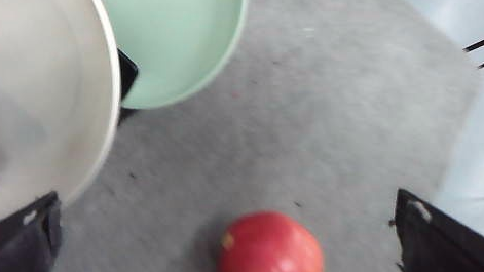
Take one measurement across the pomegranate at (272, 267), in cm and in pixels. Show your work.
True span ≈ 8.3 cm
Opposite edges: (217, 267), (323, 267)
Span in pixels = 323 − 217 = 106 px
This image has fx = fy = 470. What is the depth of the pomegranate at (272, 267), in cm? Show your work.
Distance from the camera = focal length × true span / span in pixels = 470 × 8.3 / 106 = 36.8 cm
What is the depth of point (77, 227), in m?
0.370
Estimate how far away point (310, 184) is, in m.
0.501
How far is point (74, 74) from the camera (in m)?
0.315
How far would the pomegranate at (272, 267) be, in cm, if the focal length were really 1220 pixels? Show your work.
Distance from the camera = focal length × true span / span in pixels = 1220 × 8.3 / 106 = 95.5 cm
